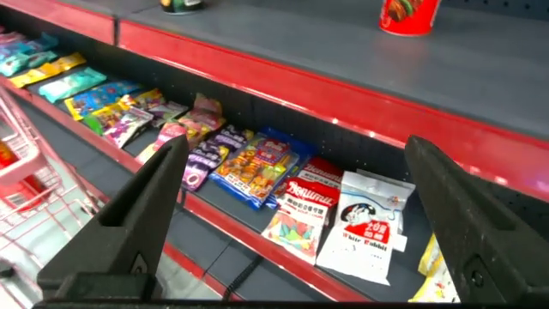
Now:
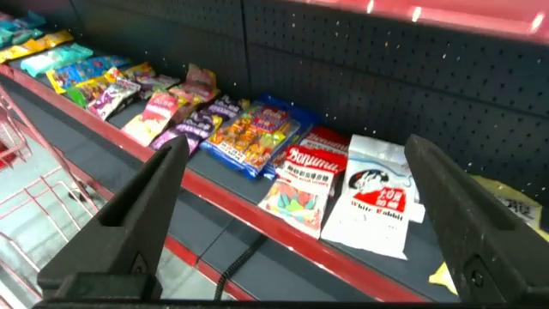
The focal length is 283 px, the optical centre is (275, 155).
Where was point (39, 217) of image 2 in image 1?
[53, 230]
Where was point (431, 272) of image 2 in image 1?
[409, 297]
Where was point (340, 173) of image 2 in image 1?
[333, 206]
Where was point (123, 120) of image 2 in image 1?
[138, 148]
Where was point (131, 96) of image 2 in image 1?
[144, 125]
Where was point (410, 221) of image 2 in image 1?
[393, 251]
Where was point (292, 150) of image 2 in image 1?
[292, 183]
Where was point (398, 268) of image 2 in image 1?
[382, 292]
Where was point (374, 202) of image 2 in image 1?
[362, 234]
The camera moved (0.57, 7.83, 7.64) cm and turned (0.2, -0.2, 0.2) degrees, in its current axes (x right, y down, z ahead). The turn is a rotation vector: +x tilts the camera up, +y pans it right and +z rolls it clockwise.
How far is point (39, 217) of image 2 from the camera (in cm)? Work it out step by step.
Match in image 1: (53, 230)
Lens distortion: small
With the camera's turn undone = (53, 230) rotated by (-0.2, 0.2, -0.2) degrees = (55, 232)
Parallax in x = 55 - 39 = 16 px
Pixels from centre = 55 - 275 = -220 px
Depth = (focal length * move right - pixels from centre * move ahead) / parallax = (283 * 0.57 - (-220) * 7.64) / 16 = (161.31 - (-1680.8)) / 16 = 1842.11 / 16 = 115.1 cm
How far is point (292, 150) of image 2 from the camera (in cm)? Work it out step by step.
Match in image 1: (292, 183)
Lens distortion: small
With the camera's turn undone = (292, 183) rotated by (-0.2, 0.2, -0.2) degrees = (293, 184)
Parallax in y = 184 - 150 = 34 px
Pixels from centre = 184 - 155 = 29 px
Depth = (focal length * move down - pixels from centre * move ahead) / parallax = (283 * 7.83 - 29 * 7.64) / 34 = (2215.89 - 221.56) / 34 = 1994.33 / 34 = 58.7 cm
